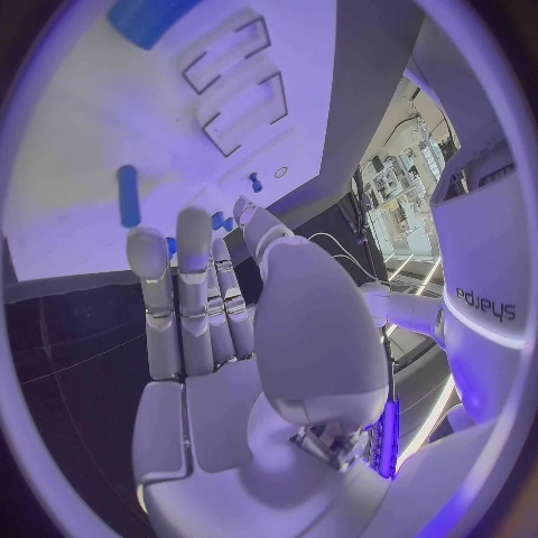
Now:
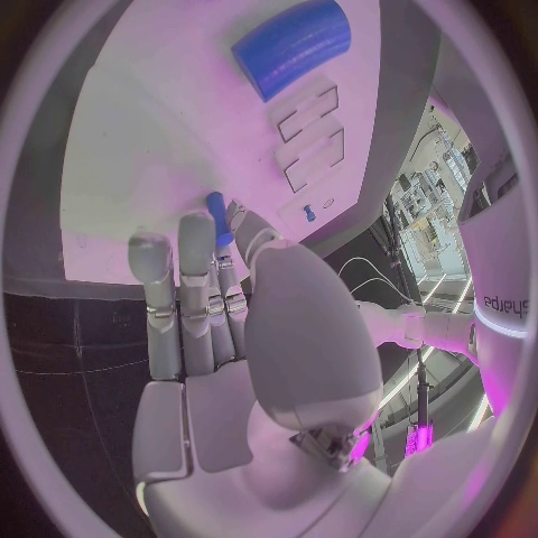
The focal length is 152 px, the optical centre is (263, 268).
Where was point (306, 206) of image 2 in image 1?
[252, 175]
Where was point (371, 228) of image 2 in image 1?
[339, 203]
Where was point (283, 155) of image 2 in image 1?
[203, 112]
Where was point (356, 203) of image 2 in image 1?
[319, 175]
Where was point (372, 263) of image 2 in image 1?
[337, 240]
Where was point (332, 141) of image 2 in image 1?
[267, 91]
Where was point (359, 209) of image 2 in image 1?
[322, 181]
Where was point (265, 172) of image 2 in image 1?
[187, 135]
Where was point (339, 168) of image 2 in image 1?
[288, 130]
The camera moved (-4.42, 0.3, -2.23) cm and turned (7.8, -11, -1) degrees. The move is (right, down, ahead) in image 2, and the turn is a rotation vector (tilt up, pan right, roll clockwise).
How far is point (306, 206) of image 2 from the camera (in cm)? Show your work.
In image 1: (252, 175)
Lens distortion: too large to triangulate
Depth by eye ≈ 22.2 cm
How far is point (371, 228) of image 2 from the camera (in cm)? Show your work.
In image 1: (339, 203)
Lens distortion: too large to triangulate
Depth by eye ≈ 64.0 cm
